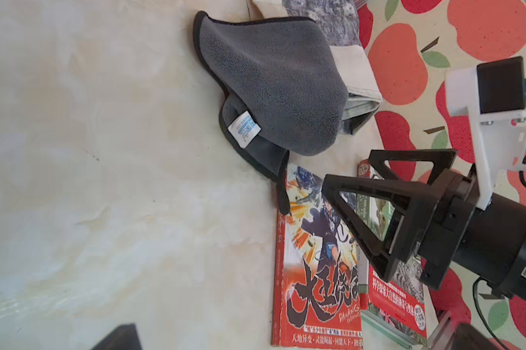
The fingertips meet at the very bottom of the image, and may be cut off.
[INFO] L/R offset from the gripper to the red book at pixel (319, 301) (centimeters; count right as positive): 2.9
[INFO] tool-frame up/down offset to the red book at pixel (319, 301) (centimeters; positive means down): 23.6
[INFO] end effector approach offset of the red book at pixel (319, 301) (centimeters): 21.0
